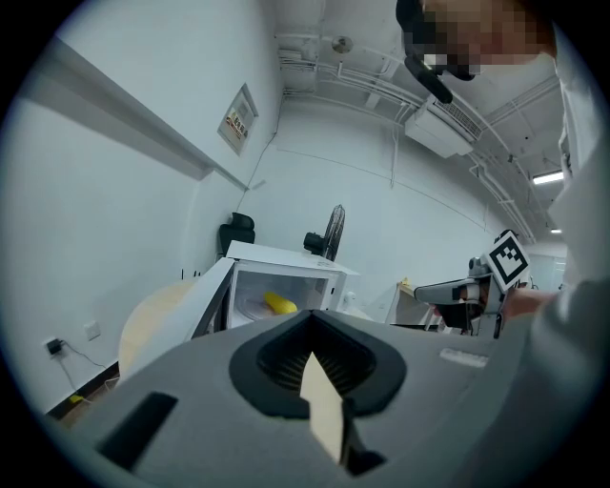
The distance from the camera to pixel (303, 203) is 175.7 centimeters.
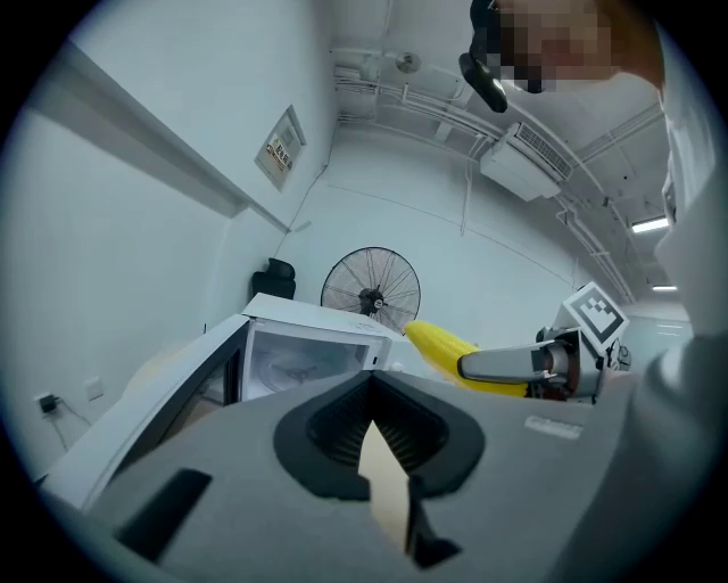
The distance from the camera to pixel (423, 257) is 177.9 centimeters.
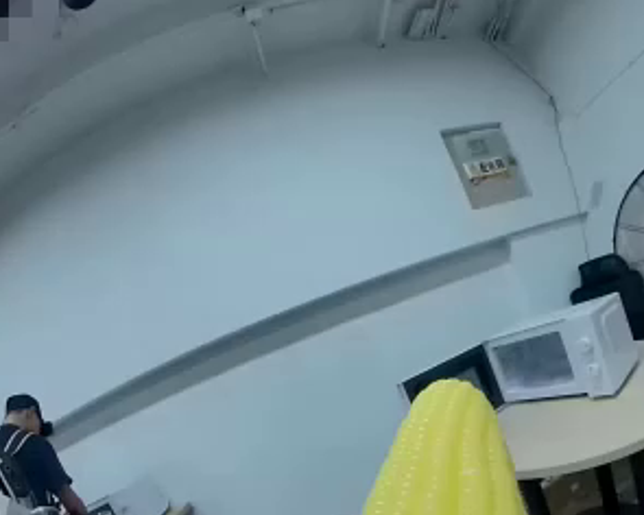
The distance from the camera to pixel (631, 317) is 140.4 centimeters.
